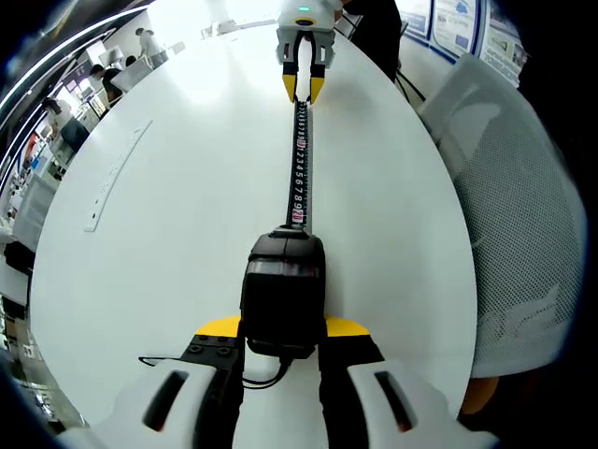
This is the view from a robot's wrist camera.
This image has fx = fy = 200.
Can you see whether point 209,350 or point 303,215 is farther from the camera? point 303,215
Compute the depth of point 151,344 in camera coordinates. 0.147 metres
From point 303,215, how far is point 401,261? 0.108 metres
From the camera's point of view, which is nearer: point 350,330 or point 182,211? point 350,330
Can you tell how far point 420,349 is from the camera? 0.131 metres
